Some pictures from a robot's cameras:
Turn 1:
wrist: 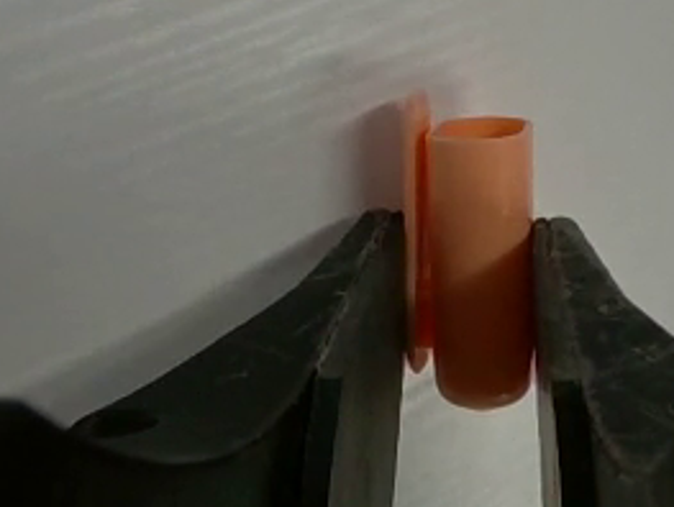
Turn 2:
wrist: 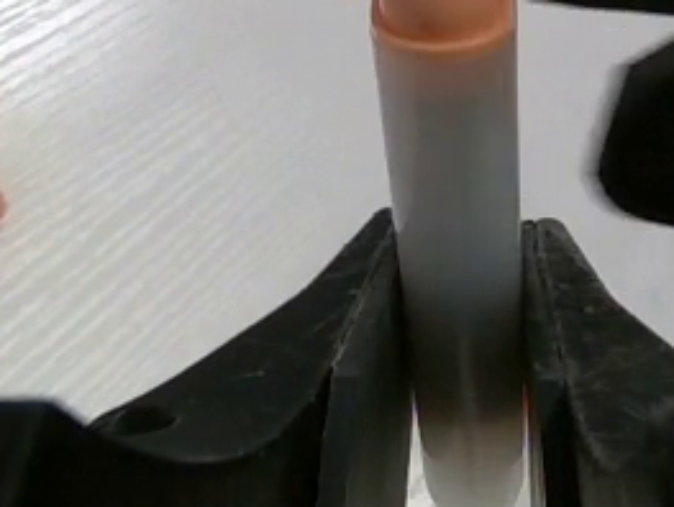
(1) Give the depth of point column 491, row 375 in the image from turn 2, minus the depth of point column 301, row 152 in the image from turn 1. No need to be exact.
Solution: -3 centimeters
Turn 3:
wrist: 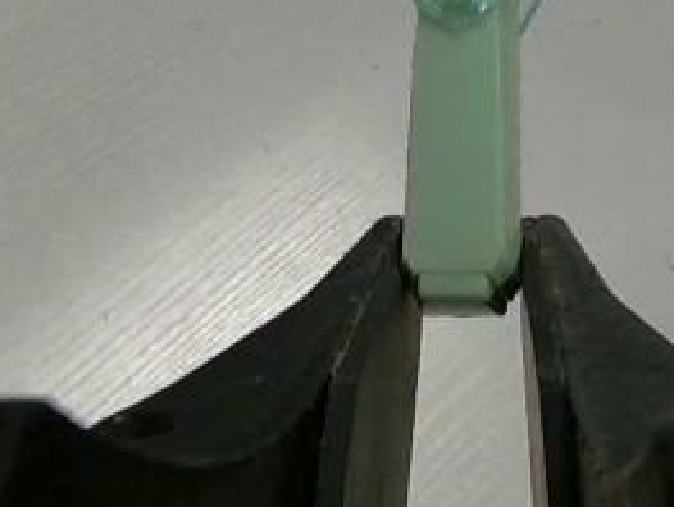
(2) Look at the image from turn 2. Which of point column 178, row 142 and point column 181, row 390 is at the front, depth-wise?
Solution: point column 181, row 390
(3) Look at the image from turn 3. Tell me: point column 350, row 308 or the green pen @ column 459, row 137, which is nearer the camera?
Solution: point column 350, row 308
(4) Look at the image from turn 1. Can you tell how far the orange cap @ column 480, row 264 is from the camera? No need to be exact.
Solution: 14 centimeters
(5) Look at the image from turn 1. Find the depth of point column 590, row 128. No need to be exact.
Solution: 16 centimeters
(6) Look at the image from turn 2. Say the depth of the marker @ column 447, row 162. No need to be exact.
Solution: 10 centimeters
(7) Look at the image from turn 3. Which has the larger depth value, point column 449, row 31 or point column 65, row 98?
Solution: point column 65, row 98
